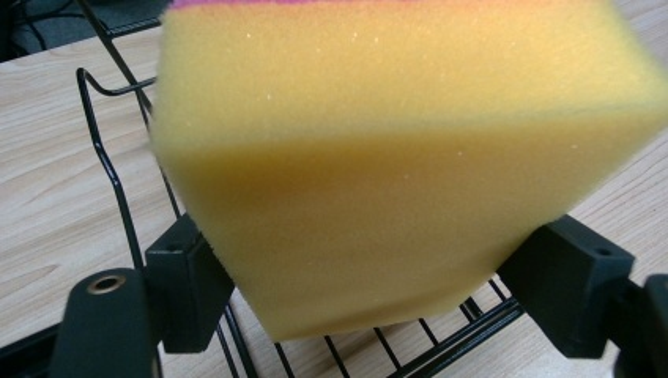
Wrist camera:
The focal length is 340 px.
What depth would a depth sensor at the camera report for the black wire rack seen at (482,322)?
That's 0.125 m.
